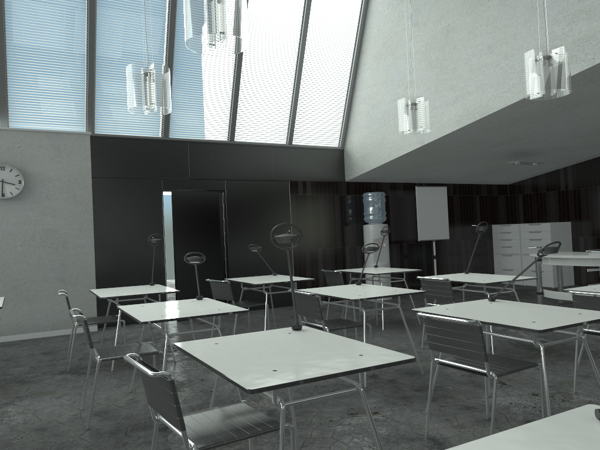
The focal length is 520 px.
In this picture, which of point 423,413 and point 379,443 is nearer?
point 379,443

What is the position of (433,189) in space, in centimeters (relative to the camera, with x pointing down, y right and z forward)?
(-63, 235, 917)

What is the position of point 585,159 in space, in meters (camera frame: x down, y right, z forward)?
(-1.16, 5.00, 9.11)

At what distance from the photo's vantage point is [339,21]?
8105mm

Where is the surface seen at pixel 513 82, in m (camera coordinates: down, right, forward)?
(-1.60, 2.40, 5.83)

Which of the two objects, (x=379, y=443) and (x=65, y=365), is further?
(x=65, y=365)

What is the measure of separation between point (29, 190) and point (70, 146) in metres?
0.74

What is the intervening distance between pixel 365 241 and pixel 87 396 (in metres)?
5.54

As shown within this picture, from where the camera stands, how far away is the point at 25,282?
6225mm

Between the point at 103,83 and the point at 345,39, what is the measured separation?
375 cm

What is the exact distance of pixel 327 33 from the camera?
8069 millimetres

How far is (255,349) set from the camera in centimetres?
225

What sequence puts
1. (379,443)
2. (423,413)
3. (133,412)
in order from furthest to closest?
(133,412)
(423,413)
(379,443)

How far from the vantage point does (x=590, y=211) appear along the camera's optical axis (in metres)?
9.19

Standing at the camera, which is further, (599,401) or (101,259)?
(101,259)

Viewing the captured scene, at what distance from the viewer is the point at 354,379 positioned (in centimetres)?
404

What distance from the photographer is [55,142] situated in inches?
254

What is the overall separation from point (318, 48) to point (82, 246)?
14.9 ft

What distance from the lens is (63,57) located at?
6481 mm

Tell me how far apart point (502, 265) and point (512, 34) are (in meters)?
5.45

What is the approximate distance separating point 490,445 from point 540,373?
184cm

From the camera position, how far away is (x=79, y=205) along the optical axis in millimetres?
6540

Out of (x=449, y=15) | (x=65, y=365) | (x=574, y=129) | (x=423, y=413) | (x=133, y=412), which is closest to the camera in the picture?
(x=423, y=413)
